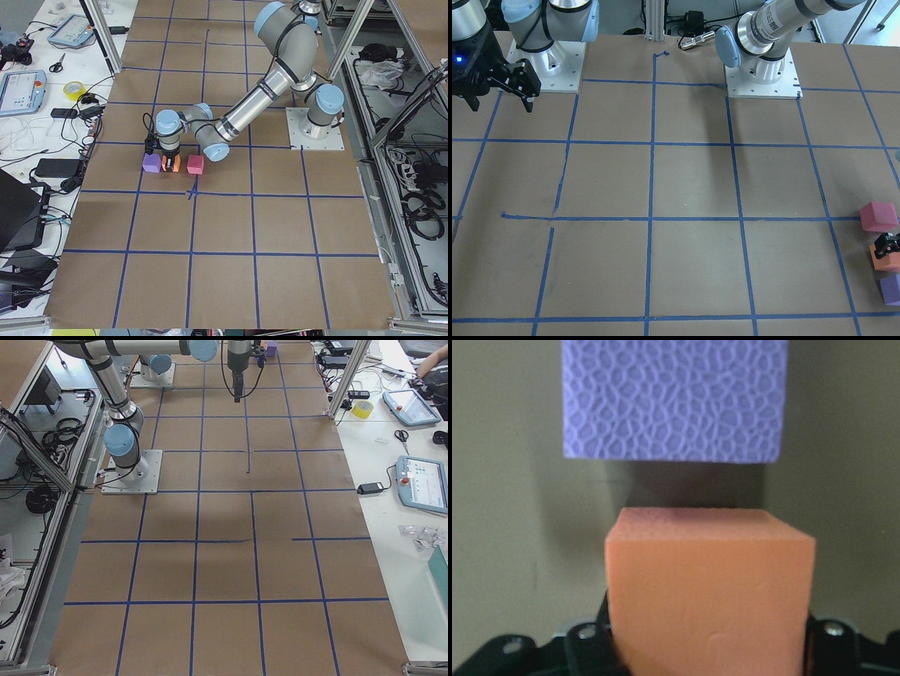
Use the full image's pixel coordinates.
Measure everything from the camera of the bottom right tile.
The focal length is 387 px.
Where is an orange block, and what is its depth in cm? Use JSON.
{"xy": [710, 592], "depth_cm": 10.8}
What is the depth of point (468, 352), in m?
0.16
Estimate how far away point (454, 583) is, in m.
0.17
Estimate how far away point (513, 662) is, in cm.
9.5
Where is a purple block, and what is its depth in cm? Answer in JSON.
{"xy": [676, 382], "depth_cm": 10.2}
